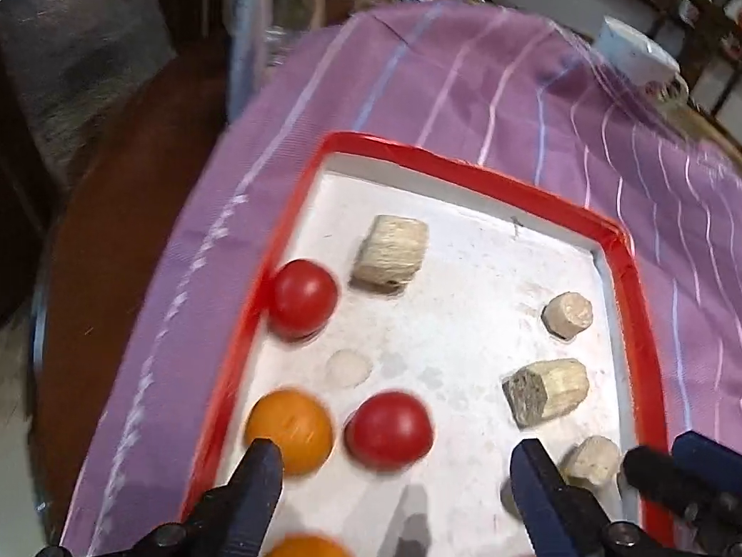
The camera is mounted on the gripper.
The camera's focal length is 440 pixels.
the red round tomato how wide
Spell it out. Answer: four centimetres
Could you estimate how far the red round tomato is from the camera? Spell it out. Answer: sixteen centimetres
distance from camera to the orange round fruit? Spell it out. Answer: fifteen centimetres
